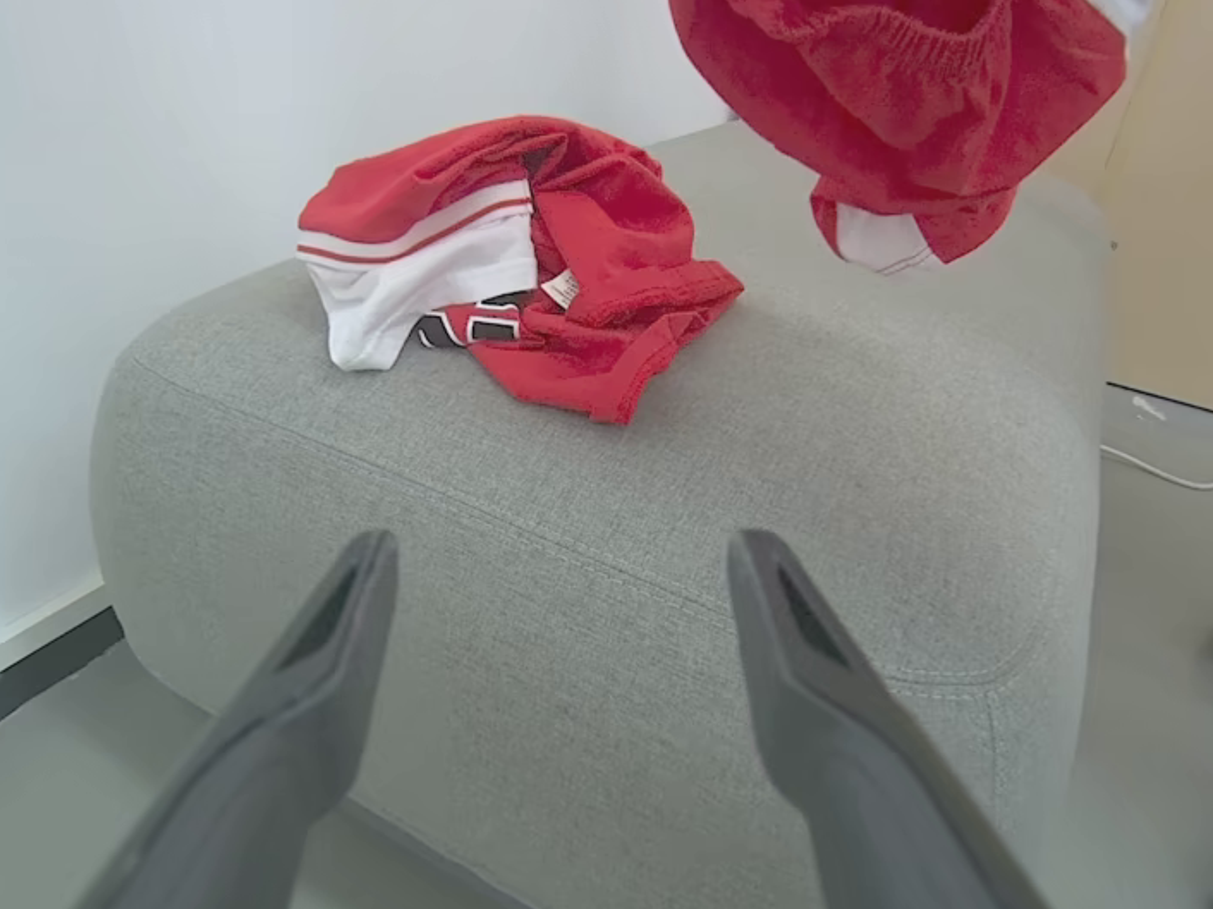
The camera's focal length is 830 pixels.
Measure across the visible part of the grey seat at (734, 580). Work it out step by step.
Real size ≈ 54.9 cm
Edge pixels: (89, 467), (1088, 642)
Apparent size = √((1088 − 89)² + (642 − 467)²) = 1014 px
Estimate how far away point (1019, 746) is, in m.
0.336
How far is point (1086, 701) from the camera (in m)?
0.783
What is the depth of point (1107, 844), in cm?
64.9
